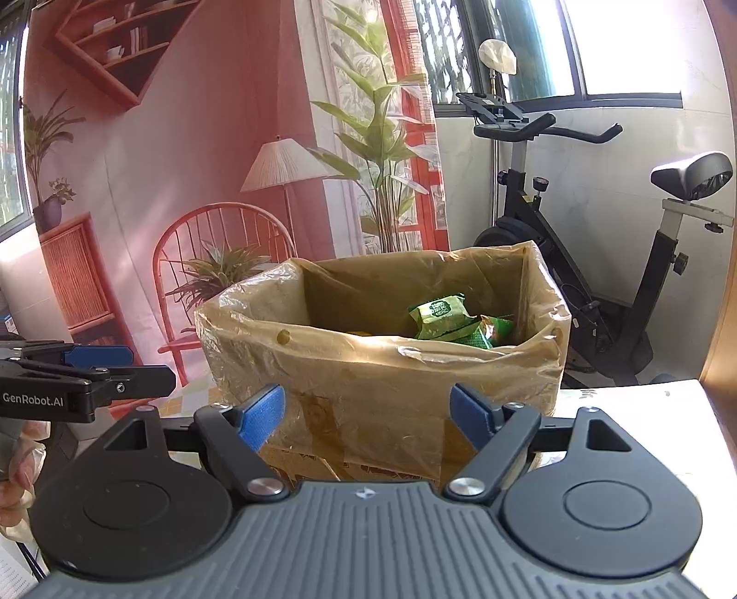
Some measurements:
(1) Could you tell me how far apart the exercise bike at (x=555, y=240) and the surface at (x=507, y=332) really are, in cm?
Solution: ~83.4 centimetres
(2) Camera-to-exercise bike at (x=555, y=240) range, in cm?
Solution: ~94.6 centimetres
(3) Depth of the surface at (x=549, y=448) from the viewer, in cm?
Solution: ~8.0 centimetres
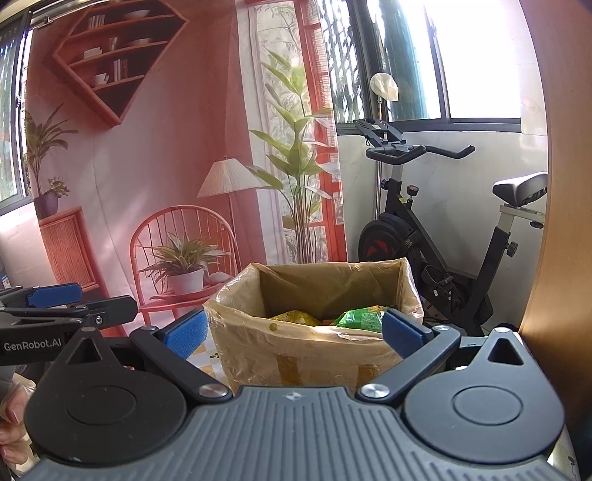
(4) Could you tell me how far apart the green snack pack at (x=360, y=318) and the cardboard box at (x=307, y=351) really are, in cm?
Solution: ~9.2 centimetres
(5) Camera-to-surface at (x=378, y=308) range, in cm?
Solution: ~39.3 centimetres
(6) Depth of the surface at (x=114, y=228) from the viewer, in cm?
Solution: ~80.2 centimetres
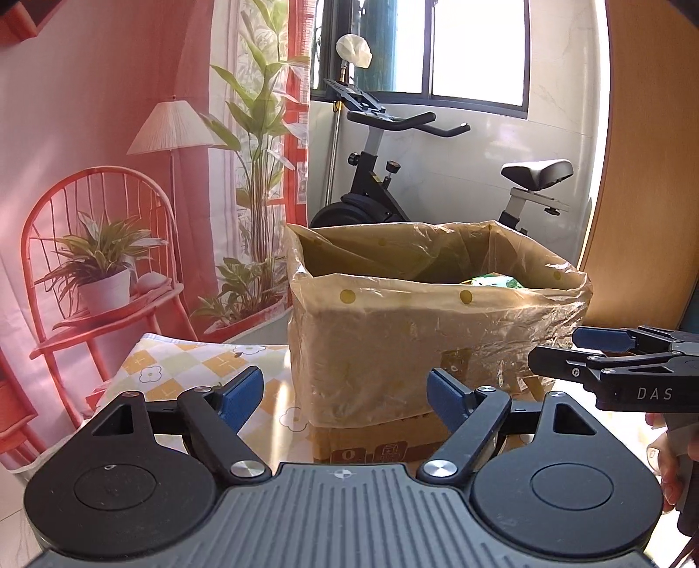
(7) Could you tell me how far apart the exercise bike at (x=368, y=178) and the red-toned printed backdrop at (x=109, y=175) really are, in cm?
Solution: ~90.2 centimetres
(8) Camera-to-surface at (x=564, y=297) range, in cm?
Solution: ~24.7 centimetres
(9) Depth of the checked floral tablecloth at (x=184, y=372) from the viewer, in cm?
Solution: ~44.9 centimetres
